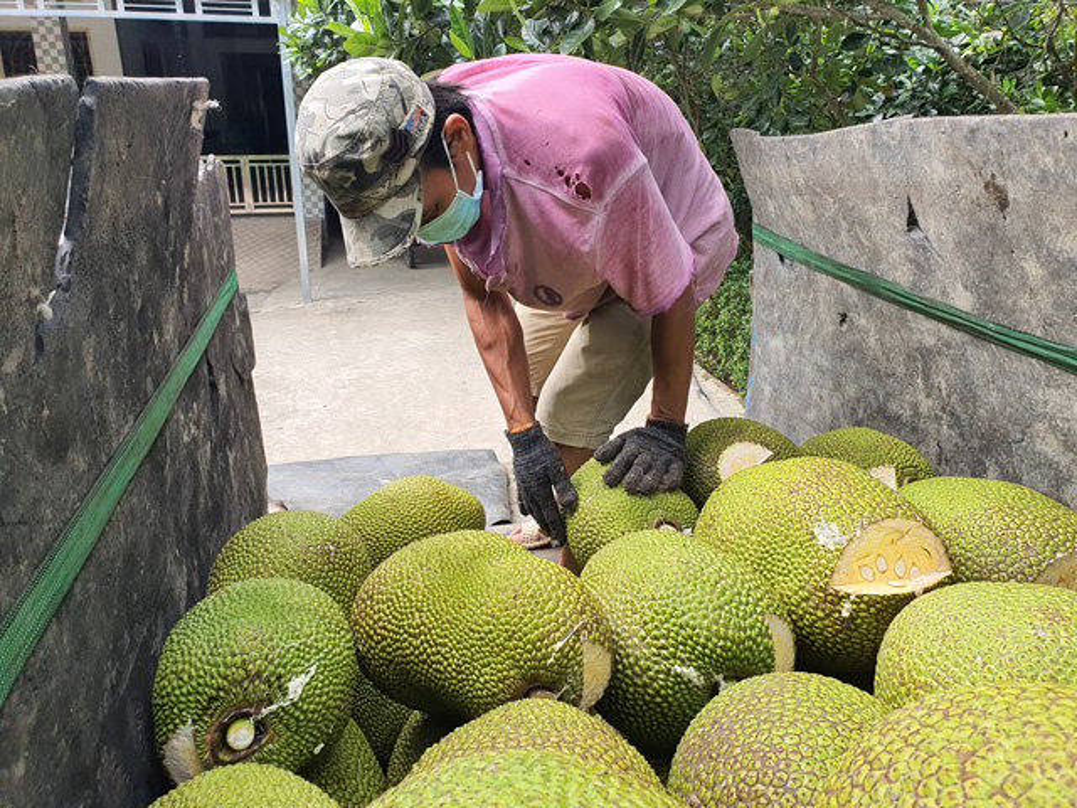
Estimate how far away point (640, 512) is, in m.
1.472
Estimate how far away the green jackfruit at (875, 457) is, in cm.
151.3
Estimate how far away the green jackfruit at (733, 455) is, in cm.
159.9
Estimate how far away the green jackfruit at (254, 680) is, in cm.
97.4
